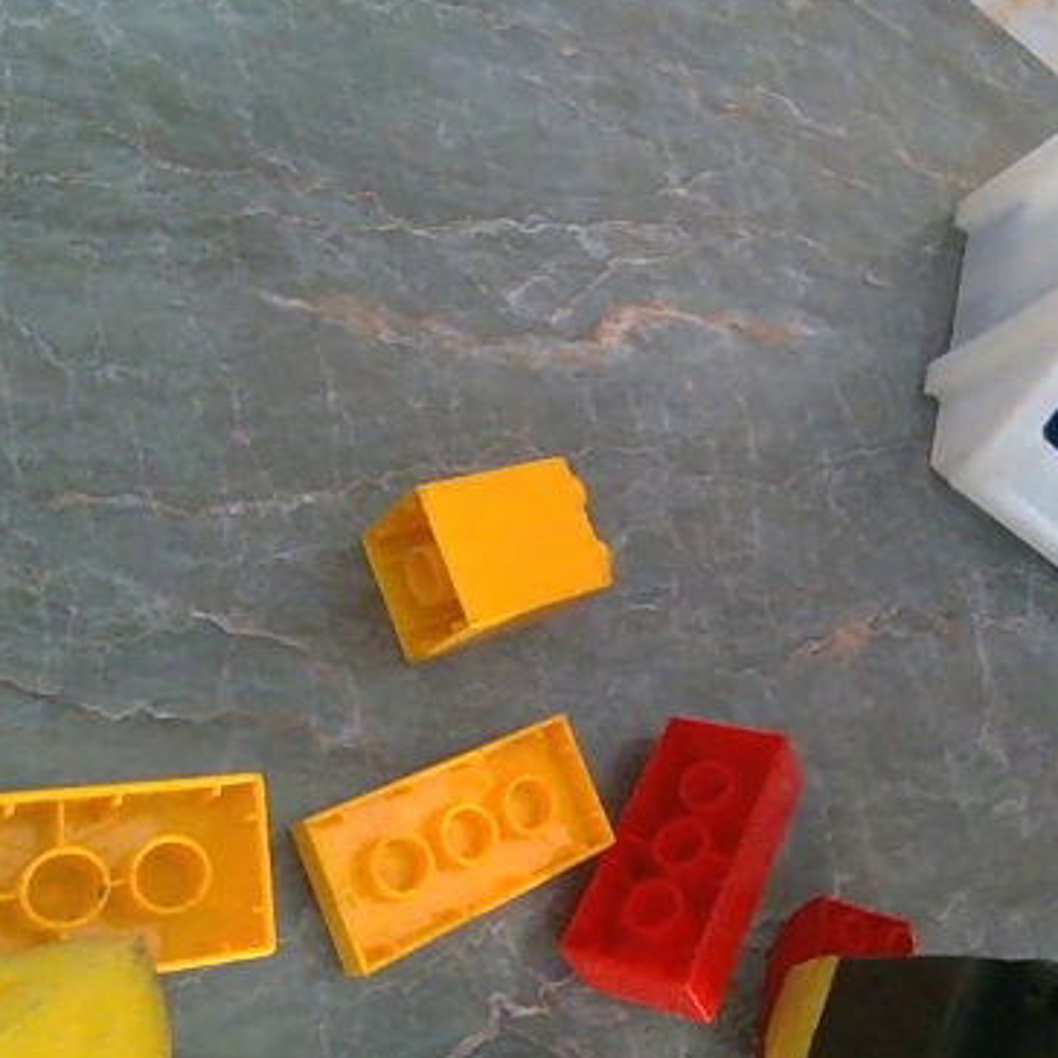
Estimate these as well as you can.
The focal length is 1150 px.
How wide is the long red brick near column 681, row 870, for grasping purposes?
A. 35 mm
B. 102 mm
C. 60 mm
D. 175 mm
A
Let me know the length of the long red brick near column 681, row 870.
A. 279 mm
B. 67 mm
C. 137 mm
B
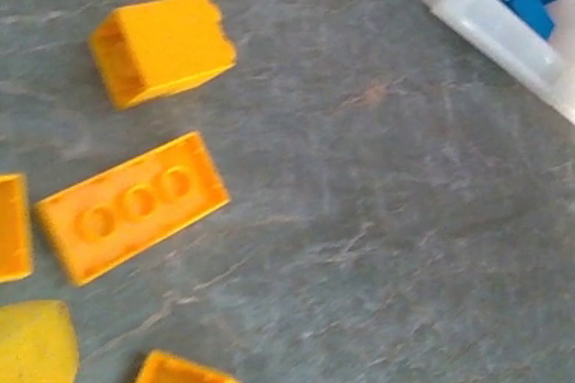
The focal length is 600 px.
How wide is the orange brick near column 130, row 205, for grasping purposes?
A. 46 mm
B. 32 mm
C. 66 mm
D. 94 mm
B
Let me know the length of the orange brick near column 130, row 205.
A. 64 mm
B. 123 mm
A
